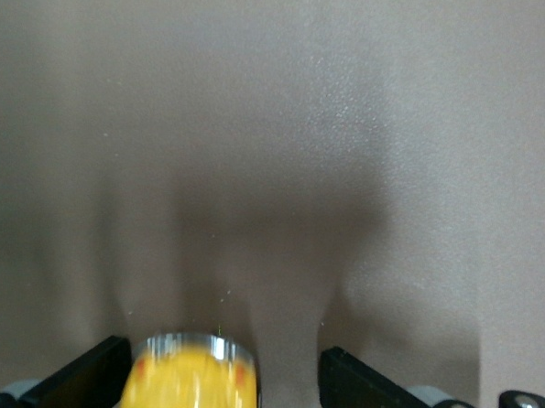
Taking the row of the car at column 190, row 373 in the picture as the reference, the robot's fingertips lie above it.
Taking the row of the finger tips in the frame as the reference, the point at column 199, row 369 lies below it.
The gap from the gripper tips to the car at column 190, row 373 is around 2in.
